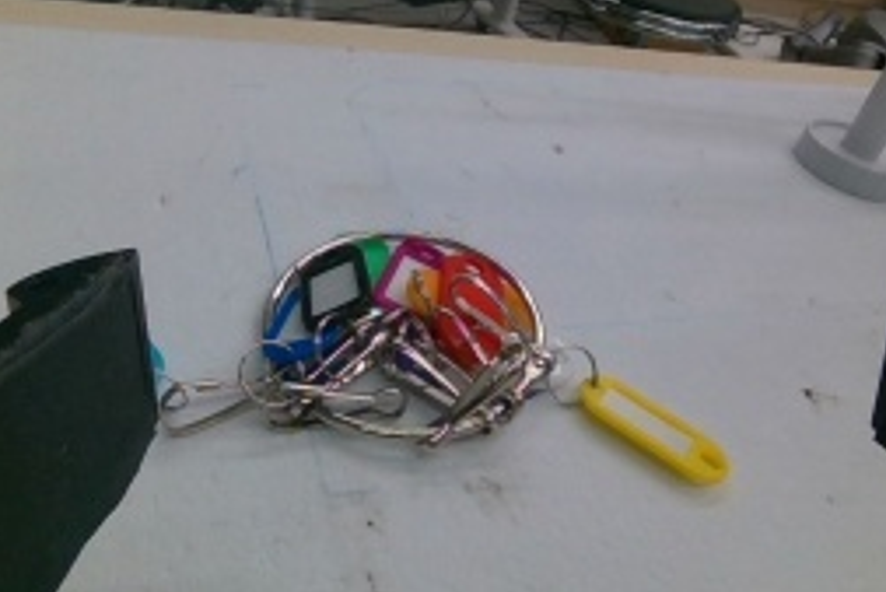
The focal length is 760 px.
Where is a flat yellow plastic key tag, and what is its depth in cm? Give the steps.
Location: (653, 432)
Opposite edges: (588, 385), (724, 478)
Apparent size = √((724 − 588)² + (478 − 385)²) = 165 px
True size ≈ 4.6 cm
Distance = focal length × true size ÷ apparent size = 760 × 4.6 ÷ 165 = 21.2 cm
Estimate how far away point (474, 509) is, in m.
0.194
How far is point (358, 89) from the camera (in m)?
0.365
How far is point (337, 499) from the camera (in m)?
0.188
